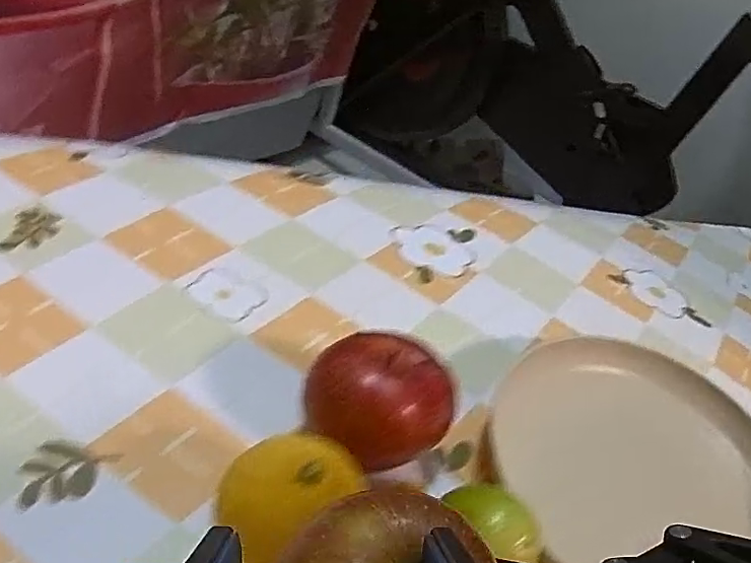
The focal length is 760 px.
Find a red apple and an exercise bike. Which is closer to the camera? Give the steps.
Red apple: at (381, 393), depth ~ 30.1 cm
Exercise bike: at (436, 63), depth ~ 137.3 cm
Comparison: 30.1 < 137.3
Closer: red apple
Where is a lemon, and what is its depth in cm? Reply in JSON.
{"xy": [279, 485], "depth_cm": 25.1}
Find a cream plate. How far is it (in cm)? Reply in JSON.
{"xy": [611, 439], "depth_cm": 38.7}
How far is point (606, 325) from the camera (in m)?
0.478
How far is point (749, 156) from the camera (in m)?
1.342
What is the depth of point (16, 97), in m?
0.819
